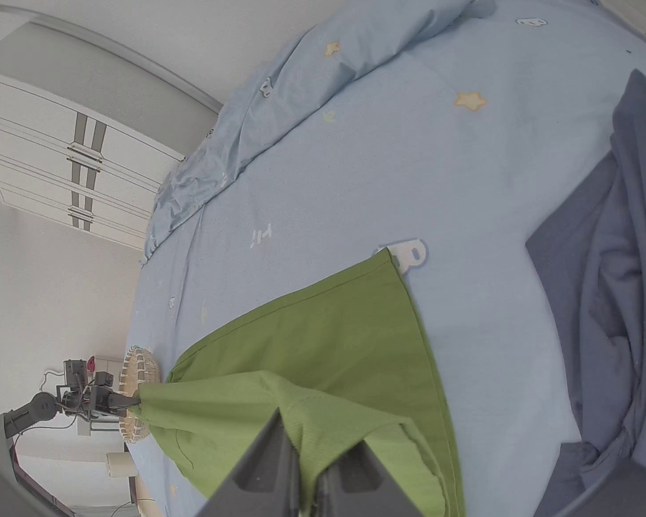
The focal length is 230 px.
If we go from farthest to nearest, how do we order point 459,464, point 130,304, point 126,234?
point 130,304 → point 126,234 → point 459,464

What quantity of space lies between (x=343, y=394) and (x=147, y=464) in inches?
29.95

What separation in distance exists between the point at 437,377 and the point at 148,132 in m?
1.473

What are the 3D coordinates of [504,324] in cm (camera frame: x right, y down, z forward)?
(13.1, 4.3, 13.8)

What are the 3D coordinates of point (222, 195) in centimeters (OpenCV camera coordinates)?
(-25.0, -16.4, 54.5)

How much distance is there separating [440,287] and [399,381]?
8.1cm

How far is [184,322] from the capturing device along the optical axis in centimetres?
45.0

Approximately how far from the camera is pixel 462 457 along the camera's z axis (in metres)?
0.114

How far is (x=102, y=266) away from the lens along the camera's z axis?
185.2 cm

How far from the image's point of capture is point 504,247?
0.155 metres

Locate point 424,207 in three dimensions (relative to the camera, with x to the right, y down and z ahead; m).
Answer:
(0.096, -0.049, 0.209)

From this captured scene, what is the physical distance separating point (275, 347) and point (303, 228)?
0.154 m

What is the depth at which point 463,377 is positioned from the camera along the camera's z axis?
0.460 feet

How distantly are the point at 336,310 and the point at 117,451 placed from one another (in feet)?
13.278

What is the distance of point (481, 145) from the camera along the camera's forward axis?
0.623ft

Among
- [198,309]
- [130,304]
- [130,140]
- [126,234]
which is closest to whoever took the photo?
[198,309]

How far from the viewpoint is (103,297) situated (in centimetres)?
191.3

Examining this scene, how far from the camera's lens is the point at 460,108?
0.216 m

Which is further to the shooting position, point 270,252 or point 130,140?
point 130,140

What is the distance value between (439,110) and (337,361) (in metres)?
0.296

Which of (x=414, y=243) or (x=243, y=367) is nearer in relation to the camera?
(x=414, y=243)

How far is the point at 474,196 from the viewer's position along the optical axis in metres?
0.182

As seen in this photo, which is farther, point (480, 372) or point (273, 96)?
point (273, 96)
